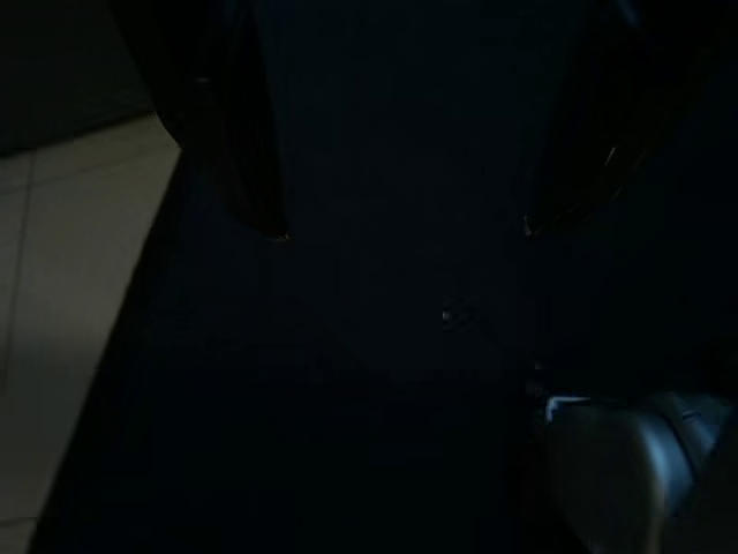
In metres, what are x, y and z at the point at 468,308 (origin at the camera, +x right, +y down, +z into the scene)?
(0.101, 0.038, 0.475)

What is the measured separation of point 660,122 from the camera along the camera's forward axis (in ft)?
0.229

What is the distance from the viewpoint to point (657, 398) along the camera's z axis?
0.807ft

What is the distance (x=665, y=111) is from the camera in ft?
0.223

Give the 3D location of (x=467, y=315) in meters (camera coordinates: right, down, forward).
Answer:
(0.099, 0.044, 0.471)

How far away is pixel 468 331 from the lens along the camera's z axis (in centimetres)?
46.4

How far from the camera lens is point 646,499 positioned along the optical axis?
21.4 cm

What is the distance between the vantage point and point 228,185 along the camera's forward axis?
82 mm

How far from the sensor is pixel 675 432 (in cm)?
22.2

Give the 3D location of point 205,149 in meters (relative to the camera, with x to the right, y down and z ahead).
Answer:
(-0.026, -0.019, 0.074)

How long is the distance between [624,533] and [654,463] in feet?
0.155

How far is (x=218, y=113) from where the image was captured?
0.068 meters

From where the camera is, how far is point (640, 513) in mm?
220
